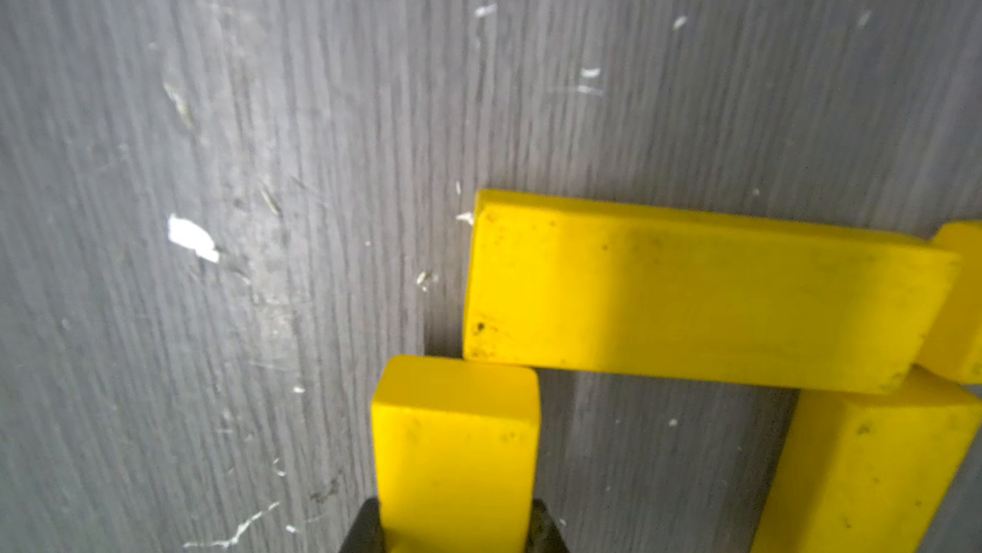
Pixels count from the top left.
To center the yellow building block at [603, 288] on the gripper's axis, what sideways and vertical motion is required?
right: 0.9 in, up: 2.1 in

